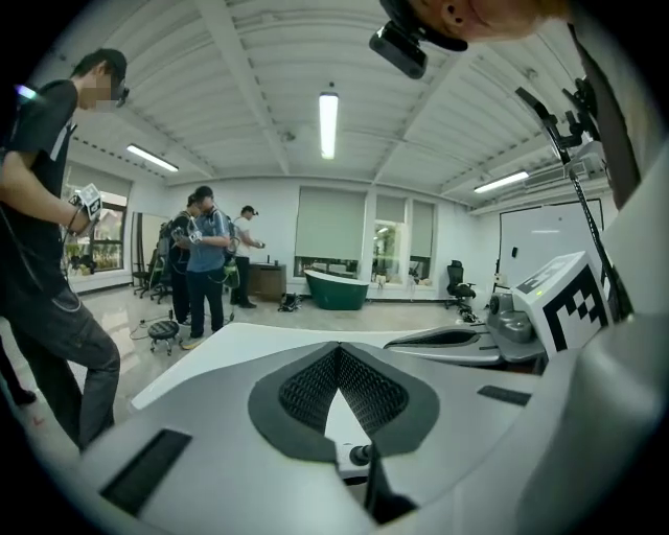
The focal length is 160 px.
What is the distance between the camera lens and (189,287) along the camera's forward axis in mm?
1370

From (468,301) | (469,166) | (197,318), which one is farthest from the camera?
(468,301)

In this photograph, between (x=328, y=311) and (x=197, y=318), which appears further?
(x=328, y=311)

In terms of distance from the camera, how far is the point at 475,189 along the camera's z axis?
2.447 m

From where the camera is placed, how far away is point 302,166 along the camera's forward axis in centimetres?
306.1

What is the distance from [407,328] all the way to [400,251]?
1.997 meters

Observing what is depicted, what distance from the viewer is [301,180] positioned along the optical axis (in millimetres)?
3335

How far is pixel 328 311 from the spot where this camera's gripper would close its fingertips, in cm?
275.7

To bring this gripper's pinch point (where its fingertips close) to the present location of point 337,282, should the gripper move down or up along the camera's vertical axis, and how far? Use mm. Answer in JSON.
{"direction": "down", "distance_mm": 245}

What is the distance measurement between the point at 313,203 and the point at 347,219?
0.883 metres

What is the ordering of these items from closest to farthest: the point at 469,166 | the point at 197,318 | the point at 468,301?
1. the point at 197,318
2. the point at 469,166
3. the point at 468,301

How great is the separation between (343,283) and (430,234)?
2.718 metres

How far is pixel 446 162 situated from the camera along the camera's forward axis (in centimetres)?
225.4

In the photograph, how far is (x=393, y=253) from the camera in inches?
145.03

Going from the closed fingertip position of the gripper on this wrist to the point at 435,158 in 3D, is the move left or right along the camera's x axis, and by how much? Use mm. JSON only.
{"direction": "right", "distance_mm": 1756}

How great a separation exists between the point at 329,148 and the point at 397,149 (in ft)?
3.479

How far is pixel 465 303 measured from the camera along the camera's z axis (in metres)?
3.147

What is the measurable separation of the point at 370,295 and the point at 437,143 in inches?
125.50

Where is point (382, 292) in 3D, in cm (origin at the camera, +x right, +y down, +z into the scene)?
(105.9, 61.0, 356.1)

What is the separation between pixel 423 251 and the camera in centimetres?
372.3

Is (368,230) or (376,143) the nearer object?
(376,143)

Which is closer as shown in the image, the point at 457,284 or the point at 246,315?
the point at 246,315

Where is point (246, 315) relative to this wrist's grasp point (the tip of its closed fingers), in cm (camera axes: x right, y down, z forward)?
(-141.3, 71.5, 210.1)

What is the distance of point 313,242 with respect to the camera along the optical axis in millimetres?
3535

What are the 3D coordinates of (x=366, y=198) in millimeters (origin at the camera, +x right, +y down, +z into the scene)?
(701, -1593, 3499)

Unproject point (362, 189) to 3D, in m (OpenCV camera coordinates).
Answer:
(0.600, -1.778, 3.445)

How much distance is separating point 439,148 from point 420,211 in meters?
1.827
